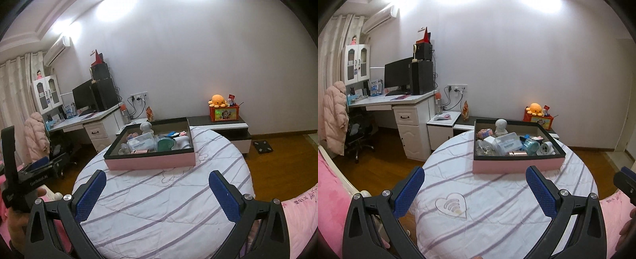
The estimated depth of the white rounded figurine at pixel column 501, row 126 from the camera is 45.3 cm.
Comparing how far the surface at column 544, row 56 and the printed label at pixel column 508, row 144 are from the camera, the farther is the surface at column 544, row 56.
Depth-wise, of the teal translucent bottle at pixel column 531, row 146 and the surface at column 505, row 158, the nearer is the surface at column 505, row 158.
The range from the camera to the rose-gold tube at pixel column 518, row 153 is 31.0 cm.
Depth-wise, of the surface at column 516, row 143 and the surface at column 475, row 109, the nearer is the surface at column 516, row 143.
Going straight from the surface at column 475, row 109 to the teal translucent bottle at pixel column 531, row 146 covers 122.1 cm.
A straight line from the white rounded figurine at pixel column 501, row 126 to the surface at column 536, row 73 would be 119.6 cm long.
